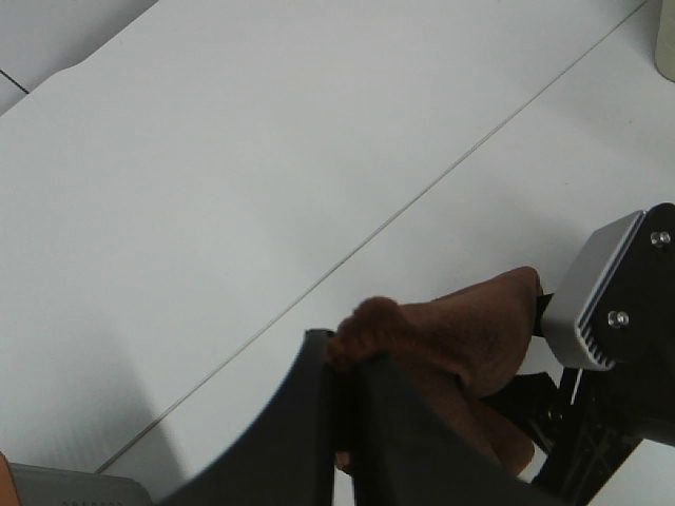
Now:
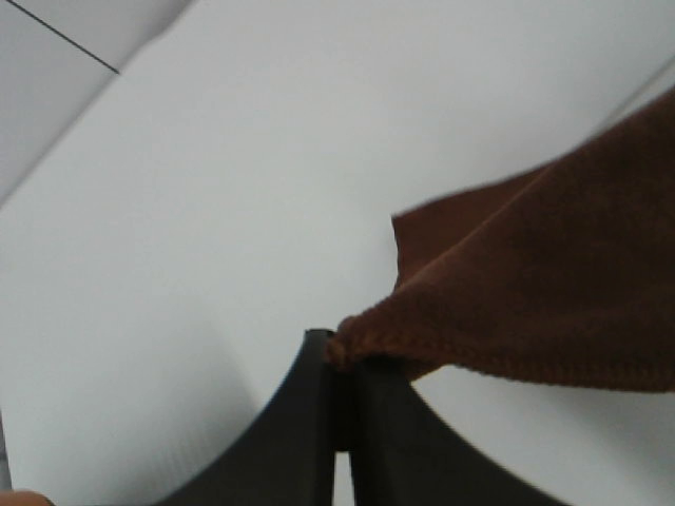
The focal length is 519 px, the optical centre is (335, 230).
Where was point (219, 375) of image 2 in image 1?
[110, 370]
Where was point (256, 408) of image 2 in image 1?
[142, 396]
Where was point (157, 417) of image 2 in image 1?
[46, 407]
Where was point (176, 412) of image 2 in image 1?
[66, 402]
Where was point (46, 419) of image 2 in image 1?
out of view
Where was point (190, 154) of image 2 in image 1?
[96, 177]
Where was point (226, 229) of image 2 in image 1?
[126, 246]
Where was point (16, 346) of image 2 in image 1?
out of view
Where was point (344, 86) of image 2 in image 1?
[241, 140]
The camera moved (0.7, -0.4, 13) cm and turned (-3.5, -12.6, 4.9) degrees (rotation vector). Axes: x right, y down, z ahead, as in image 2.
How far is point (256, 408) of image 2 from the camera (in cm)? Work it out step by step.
Same point in image 1: (142, 396)
Lens distortion: small
Without the rotation = (142, 396) rotated by (3.5, 12.6, -4.9) degrees = (278, 364)
Parallax in y = 364 - 408 = -44 px
Pixels from centre = 364 - 230 = 134 px
Depth = (focal length × move down - pixels from centre × move ahead) / parallax = (519 × (-0.4) - 134 × 13) / (-44) = (-207.6 - 1742) / (-44) = -1949.6 / (-44) = 44.3 cm
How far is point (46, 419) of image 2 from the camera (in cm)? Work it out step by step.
Same point in image 1: out of view, so can't triangulate
Depth by eye ≈ 59.1 cm
